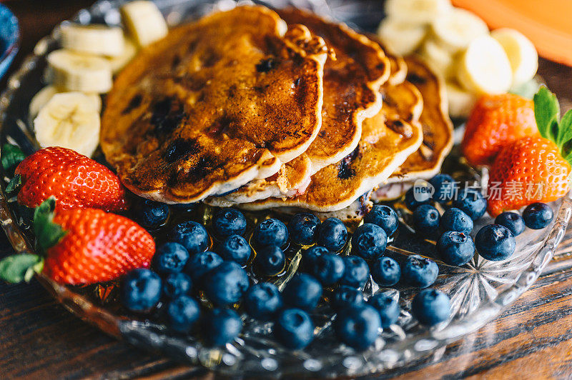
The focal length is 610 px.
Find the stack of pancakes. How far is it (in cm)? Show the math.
Location: (274, 115)
Edge pixels: (106, 112), (449, 121)
Span in pixels = sqrt((449 - 106)^2 + (121 - 112)^2) = 343 px
Real span ≈ 13.6 cm
Depth = focal length * real span / span in pixels = 610 * 13.6 / 343 = 24.2 cm
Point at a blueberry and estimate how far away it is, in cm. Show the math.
Location: (357, 326)
Edge pixels: (335, 332), (380, 320)
Span in pixels = sqrt((380 - 335)^2 + (332 - 320)^2) = 47 px
Real span ≈ 1.5 cm
Depth = focal length * real span / span in pixels = 610 * 1.5 / 47 = 19.5 cm
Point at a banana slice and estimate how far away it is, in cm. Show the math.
Location: (68, 123)
Edge pixels: (38, 115), (99, 131)
Span in pixels = sqrt((99 - 38)^2 + (131 - 115)^2) = 63 px
Real span ≈ 2.6 cm
Depth = focal length * real span / span in pixels = 610 * 2.6 / 63 = 25.2 cm
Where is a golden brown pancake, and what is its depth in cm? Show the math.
Location: (214, 105)
Edge pixels: (111, 163), (324, 45)
Span in pixels = sqrt((324 - 111)^2 + (163 - 45)^2) = 244 px
Real span ≈ 9.6 cm
Depth = focal length * real span / span in pixels = 610 * 9.6 / 244 = 24.0 cm
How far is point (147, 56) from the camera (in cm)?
28.9
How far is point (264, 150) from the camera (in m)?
0.221
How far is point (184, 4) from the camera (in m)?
0.332
